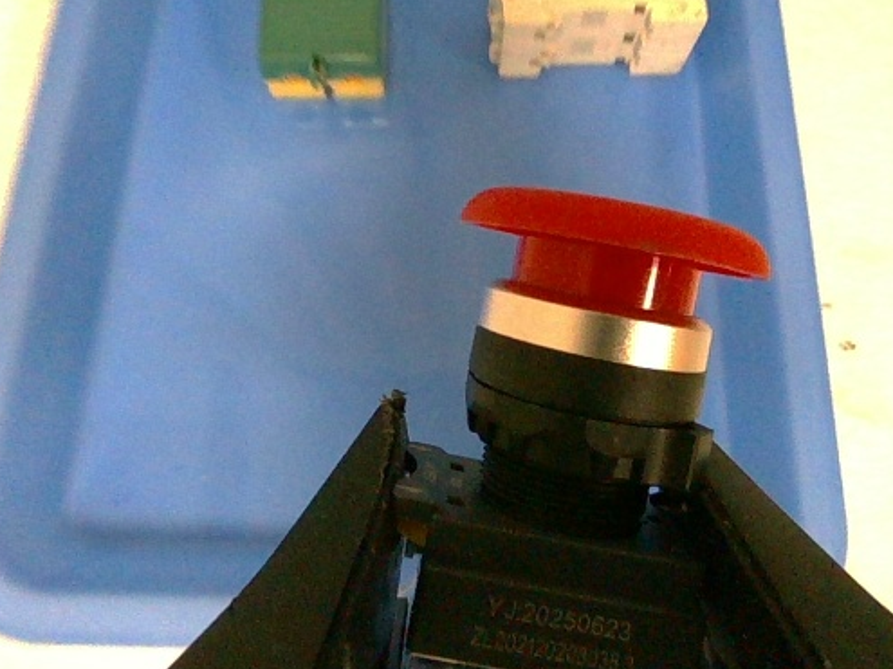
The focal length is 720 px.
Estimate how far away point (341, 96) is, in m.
0.27
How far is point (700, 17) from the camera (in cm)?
25.5
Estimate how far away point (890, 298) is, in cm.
26.7
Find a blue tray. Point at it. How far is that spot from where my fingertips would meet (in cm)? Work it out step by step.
Where the fingertips would meet: pixel (524, 407), depth: about 10.2 cm
Blue tray: pixel (231, 264), depth: about 25.1 cm
Ahead = object depth - fingertip depth = 25.1 - 10.2 = 14.9 cm
Right of the fingertips: about -8.9 cm
Down from the fingertips: about -1.8 cm
Distance = sqrt(ahead^2 + right^2 + down^2) = sqrt(14.9^2 + (-8.9)^2 + (-1.8)^2) = 17.4 cm
